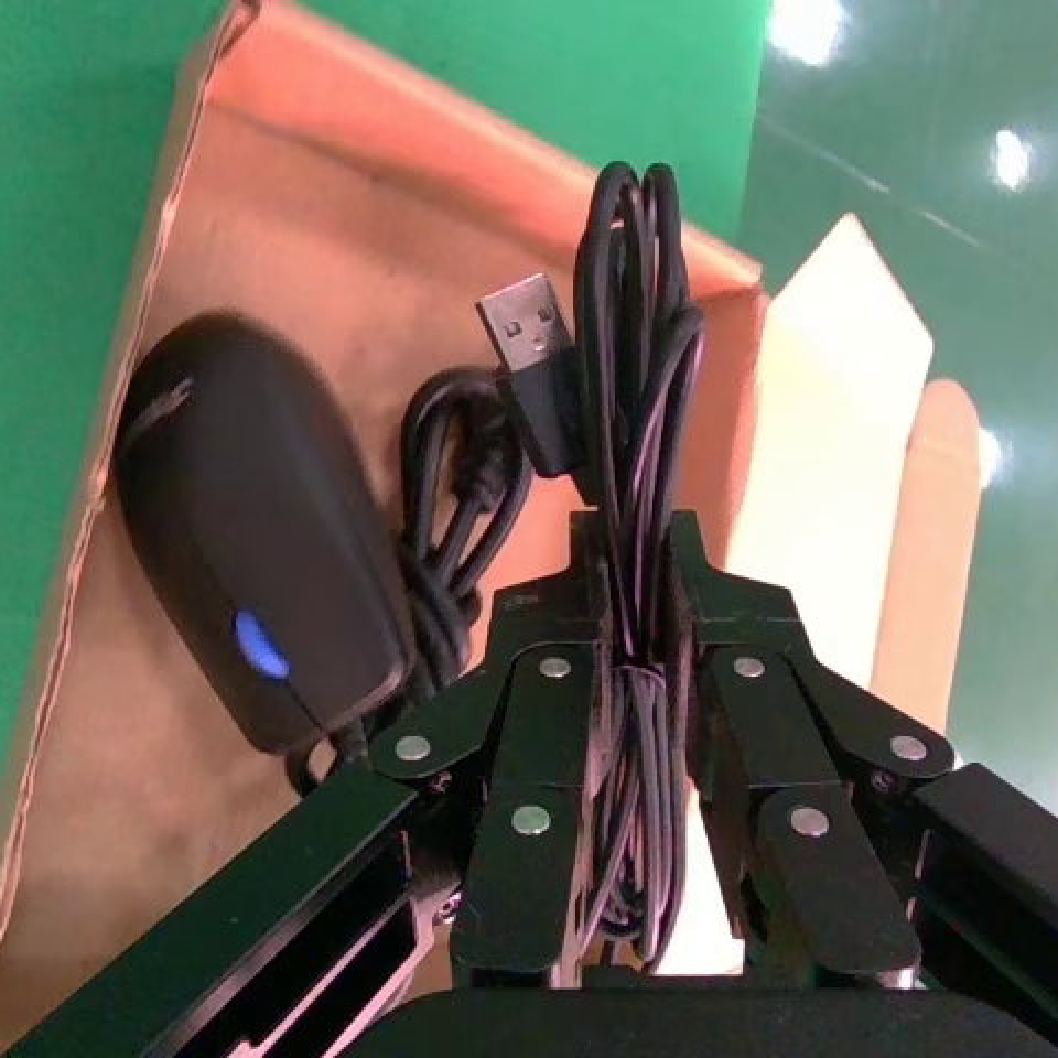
<question>Guess the length of the mouse.</question>
<answer>0.098 m.</answer>
<question>Please tell me the depth of the mouse as seen from the camera.</question>
<answer>0.215 m.</answer>
<question>For the mouse, is its width over 0.08 m?</question>
<answer>No.</answer>
